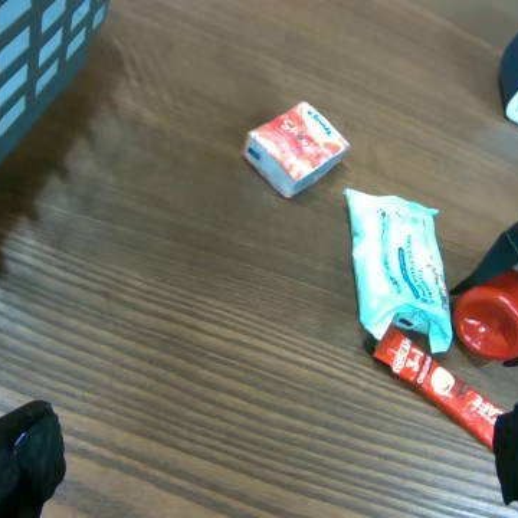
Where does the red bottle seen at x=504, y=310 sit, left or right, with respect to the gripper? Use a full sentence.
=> Horizontally, the red bottle seen at x=504, y=310 is offset from the gripper to the right.
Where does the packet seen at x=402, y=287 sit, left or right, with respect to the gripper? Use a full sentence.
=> Horizontally, the packet seen at x=402, y=287 is offset from the gripper to the right.
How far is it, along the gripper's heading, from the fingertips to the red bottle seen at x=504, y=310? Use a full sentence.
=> The red bottle seen at x=504, y=310 lies ahead of the gripper tips, along the gripper axis, by 20.2 centimeters.
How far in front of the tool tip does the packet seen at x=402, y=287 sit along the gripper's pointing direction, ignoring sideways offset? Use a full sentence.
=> Depth-wise, along the approach, the packet seen at x=402, y=287 lies in front of the fingers by 20.3 centimeters.
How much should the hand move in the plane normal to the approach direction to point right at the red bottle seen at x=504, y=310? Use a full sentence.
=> The alignment correction needed for the red bottle seen at x=504, y=310 in the gripper frame is 15.0 centimeters right and 9.9 centimeters down.
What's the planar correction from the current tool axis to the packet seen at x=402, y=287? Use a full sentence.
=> To line the gripper up with the packet seen at x=402, y=287 in its own frame, it should move 7.8 centimeters right and 8.2 centimeters down.
